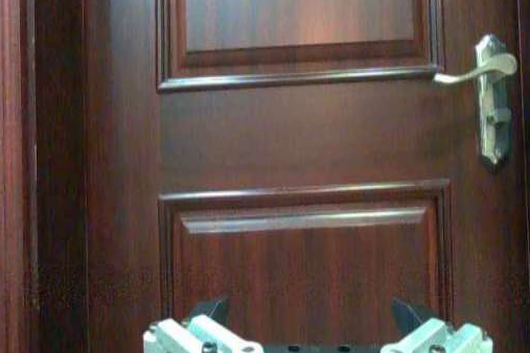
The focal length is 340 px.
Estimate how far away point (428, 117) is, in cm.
52.8
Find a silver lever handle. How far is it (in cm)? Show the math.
Position in the image: (502, 64)
Opposite edges: (446, 84), (517, 61)
Apparent size = sqrt((517 - 446)^2 + (84 - 61)^2) = 75 px
True size: about 10.6 cm
Distance from the camera = focal length * true size / apparent size = 340 * 10.6 / 75 = 48.1 cm
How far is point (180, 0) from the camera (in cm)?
53.1
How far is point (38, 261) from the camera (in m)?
0.43
